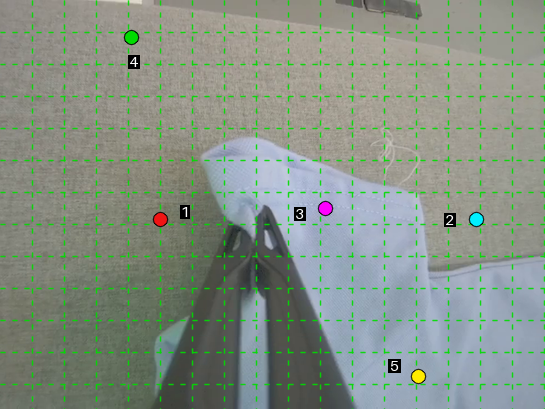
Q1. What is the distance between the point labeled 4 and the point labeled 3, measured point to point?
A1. ~13.7 centimetres

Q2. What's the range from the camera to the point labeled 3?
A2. That's 15.0 centimetres.

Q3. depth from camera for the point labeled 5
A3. 15.6 centimetres or so.

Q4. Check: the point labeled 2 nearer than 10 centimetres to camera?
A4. no

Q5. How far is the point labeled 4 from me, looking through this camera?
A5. Around 13.5 centimetres.

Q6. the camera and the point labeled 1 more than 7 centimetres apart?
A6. yes

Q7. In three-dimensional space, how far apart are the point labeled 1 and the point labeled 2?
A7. approx 19.1 centimetres

